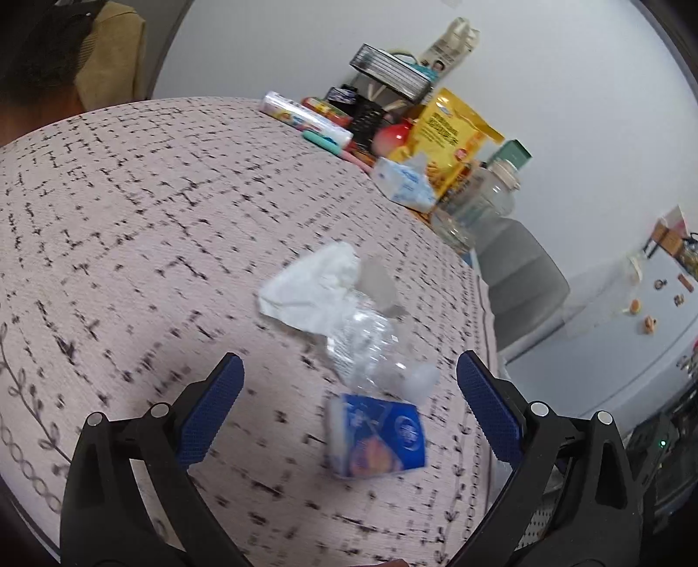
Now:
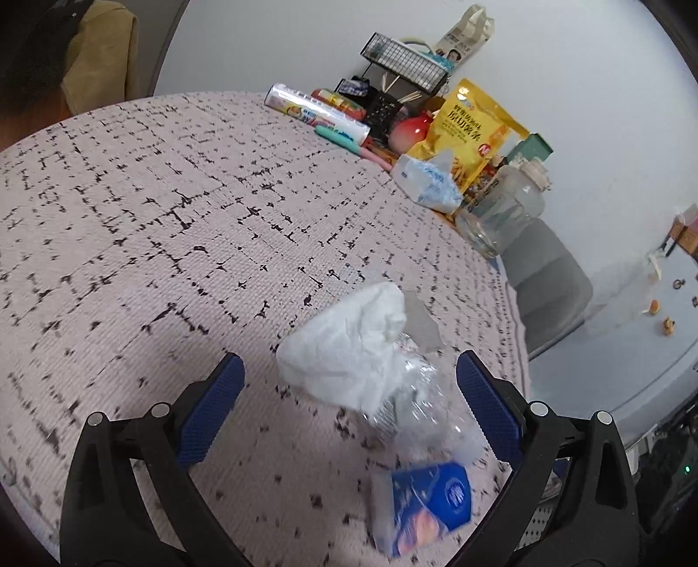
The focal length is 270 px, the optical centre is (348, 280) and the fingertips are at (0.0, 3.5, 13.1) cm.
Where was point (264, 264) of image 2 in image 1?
[253, 236]
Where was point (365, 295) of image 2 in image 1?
[327, 251]
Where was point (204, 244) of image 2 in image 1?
[207, 217]
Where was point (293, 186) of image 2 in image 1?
[280, 180]
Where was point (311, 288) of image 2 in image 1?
[289, 256]
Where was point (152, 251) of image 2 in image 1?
[166, 220]
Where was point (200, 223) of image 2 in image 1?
[203, 202]
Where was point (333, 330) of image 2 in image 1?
[301, 276]
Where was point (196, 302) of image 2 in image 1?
[199, 257]
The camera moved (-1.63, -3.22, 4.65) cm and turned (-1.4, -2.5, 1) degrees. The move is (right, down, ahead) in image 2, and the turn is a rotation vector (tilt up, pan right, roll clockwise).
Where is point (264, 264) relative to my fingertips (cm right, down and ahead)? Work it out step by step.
Same point in image 1: (253, 236)
Lens distortion: small
Corrected for the turn = (253, 236) rotated by (1.4, 2.5, -1) degrees = (265, 231)
Parallax in y = 231 - 264 = -33 px
Pixels from centre = 231 - 280 = -49 px
Depth = (focal length × move down - pixels from centre × move ahead) / parallax = (270 × (-3.22) - (-49) × 4.65) / (-33) = (-869.4 - (-227.85)) / (-33) = -641.55 / (-33) = 19.4 cm
Right of the camera ≈ -6.2 cm
Down from the camera ≈ -1.1 cm
From the fingertips = (right, down, depth) - fingertips = (-6.2, -1.1, 19.4) - (0.0, 3.5, 13.1) = (-6.2, -4.6, 6.3) cm
If I closed now, would that point be between the fingertips? no
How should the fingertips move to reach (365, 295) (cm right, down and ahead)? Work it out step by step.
Same point in image 1: (327, 251)
Lens distortion: small
Corrected for the turn = (327, 251) rotated by (1.4, 2.5, -1) degrees = (338, 245)
Parallax in y = 245 - 295 = -50 px
Pixels from centre = 245 - 280 = -35 px
Depth = (focal length × move down - pixels from centre × move ahead) / parallax = (270 × (-3.22) - (-35) × 4.65) / (-50) = (-869.4 - (-162.75)) / (-50) = -706.65 / (-50) = 14.1 cm
Right of the camera = (x - centre x) × depth / focal length = (365 - 348) × 14.1 / 270 = 0.9 cm
Down from the camera = (y - centre y) × depth / focal length = (295 - 280) × 14.1 / 270 = 0.8 cm
From the fingertips = (right, down, depth) - fingertips = (0.9, 0.8, 14.1) - (0.0, 3.5, 13.1) = (0.9, -2.7, 1.0) cm
If I closed now, would that point be between the fingertips? no
